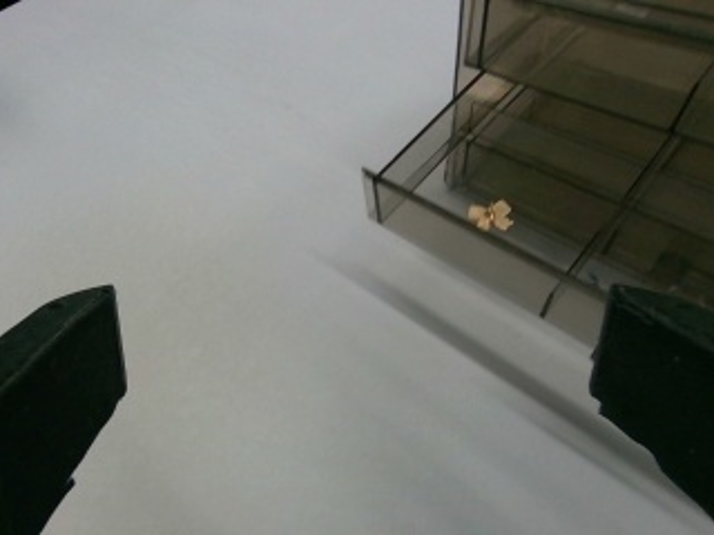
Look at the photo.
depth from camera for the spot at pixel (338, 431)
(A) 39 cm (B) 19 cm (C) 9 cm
(B) 19 cm
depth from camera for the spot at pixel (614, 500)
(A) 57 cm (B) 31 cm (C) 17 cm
(C) 17 cm
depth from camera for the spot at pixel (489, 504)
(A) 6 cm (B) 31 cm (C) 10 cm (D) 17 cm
(D) 17 cm
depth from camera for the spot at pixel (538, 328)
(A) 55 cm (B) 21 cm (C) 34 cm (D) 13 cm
(B) 21 cm
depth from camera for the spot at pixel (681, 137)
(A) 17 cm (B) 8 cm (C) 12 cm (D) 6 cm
(A) 17 cm
